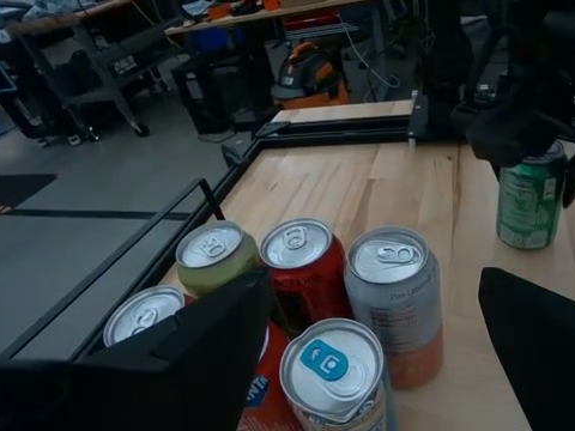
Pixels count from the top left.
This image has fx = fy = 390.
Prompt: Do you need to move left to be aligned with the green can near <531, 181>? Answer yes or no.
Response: No.

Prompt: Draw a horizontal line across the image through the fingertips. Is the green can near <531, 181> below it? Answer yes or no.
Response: No.

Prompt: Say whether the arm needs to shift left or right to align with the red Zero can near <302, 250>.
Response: Left.

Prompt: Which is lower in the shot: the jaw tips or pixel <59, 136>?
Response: The jaw tips.

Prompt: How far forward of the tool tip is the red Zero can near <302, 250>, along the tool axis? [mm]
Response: ~159 mm.

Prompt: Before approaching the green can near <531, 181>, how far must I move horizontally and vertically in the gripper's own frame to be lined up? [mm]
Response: 173 mm to the right / 39 mm down.

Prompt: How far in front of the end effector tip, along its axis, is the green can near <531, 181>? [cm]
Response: ~27.4 cm.

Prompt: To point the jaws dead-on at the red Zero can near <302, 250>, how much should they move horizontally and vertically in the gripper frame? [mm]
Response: 41 mm to the left / 61 mm down.

